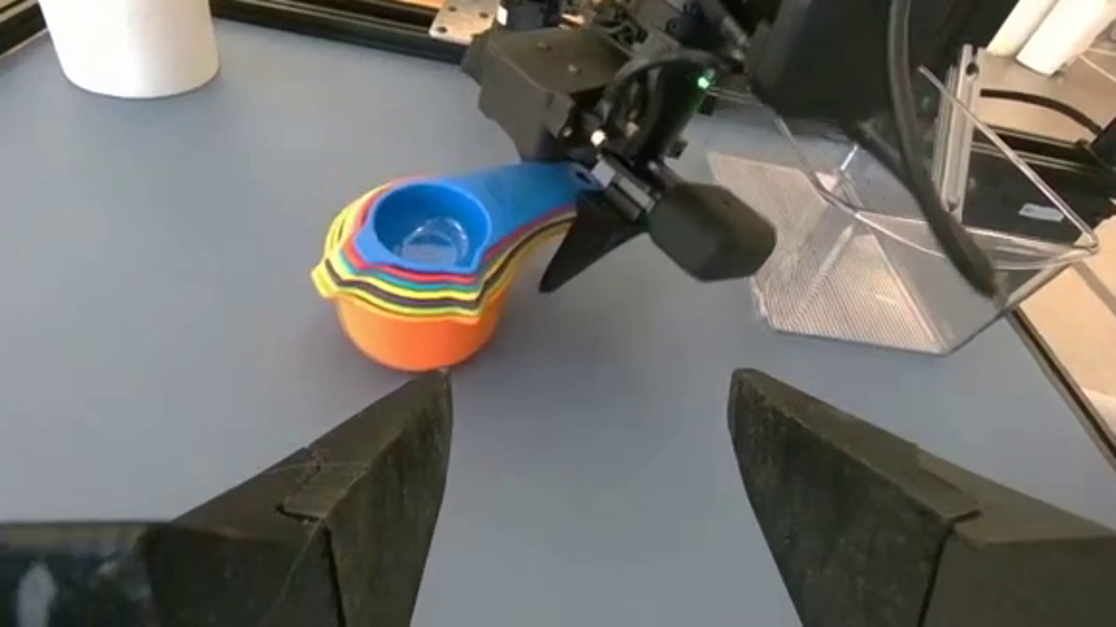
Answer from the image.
The measuring cups are roughly 7.4 cm across.
Physically, the measuring cups are about 10.5 cm in length.
The picture puts the measuring cups at a depth of 26.0 cm.
